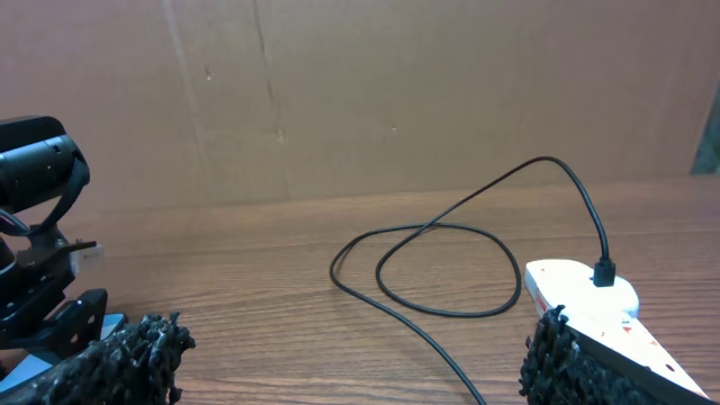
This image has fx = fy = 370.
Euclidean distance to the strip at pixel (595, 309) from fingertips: 0.251 m
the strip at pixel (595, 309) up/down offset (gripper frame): 0.113 m down
